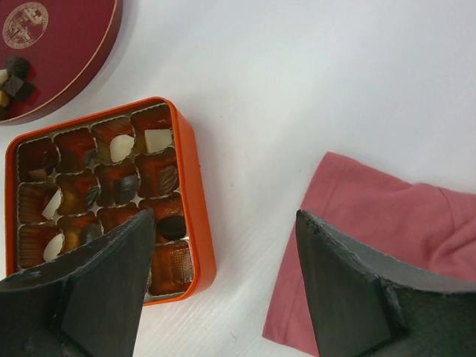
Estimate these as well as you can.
If the robot turned its wrist camera as little as possible so that the orange box @ (59, 156) just slipped out of view, would it turn left or right?
=> right
Where should a robot be, right or left of the orange box @ (59, 156), to push it away from the side edge of the picture it's nearest?
=> left
